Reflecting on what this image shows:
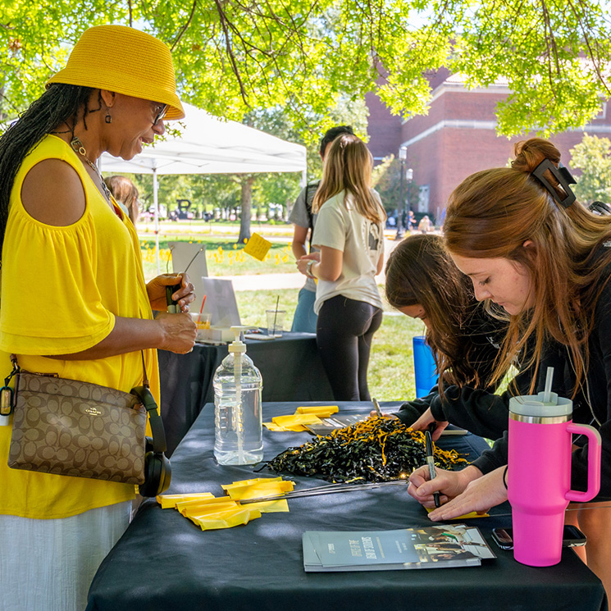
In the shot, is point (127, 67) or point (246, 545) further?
point (127, 67)

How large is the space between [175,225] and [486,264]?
62.4ft

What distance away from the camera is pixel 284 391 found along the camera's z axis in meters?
3.08

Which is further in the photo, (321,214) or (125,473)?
(321,214)

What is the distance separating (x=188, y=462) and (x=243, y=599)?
1.96 ft

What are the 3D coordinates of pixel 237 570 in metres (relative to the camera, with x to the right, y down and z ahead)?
(-0.10, 0.39, 0.92)

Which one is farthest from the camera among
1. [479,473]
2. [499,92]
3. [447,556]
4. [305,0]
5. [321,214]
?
[499,92]

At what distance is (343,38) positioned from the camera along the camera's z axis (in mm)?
4433

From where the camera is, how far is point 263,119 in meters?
18.7

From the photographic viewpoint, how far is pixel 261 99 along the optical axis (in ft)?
13.8

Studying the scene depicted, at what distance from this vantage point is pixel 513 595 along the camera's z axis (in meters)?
0.87

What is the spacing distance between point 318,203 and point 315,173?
16804 millimetres

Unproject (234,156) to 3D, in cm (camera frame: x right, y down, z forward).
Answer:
(-59, -124, 528)

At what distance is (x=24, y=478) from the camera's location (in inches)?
42.9

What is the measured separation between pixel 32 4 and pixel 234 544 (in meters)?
3.47

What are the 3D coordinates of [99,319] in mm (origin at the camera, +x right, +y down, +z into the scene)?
(-356, 24, 1097)

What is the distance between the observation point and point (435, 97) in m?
23.6

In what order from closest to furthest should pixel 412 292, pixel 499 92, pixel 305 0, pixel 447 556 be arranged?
pixel 447 556 → pixel 412 292 → pixel 305 0 → pixel 499 92

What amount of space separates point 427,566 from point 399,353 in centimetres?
590

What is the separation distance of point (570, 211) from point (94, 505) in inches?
39.5

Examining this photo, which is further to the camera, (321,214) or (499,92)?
(499,92)

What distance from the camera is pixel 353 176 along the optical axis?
2863mm

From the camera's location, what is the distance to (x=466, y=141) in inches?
916
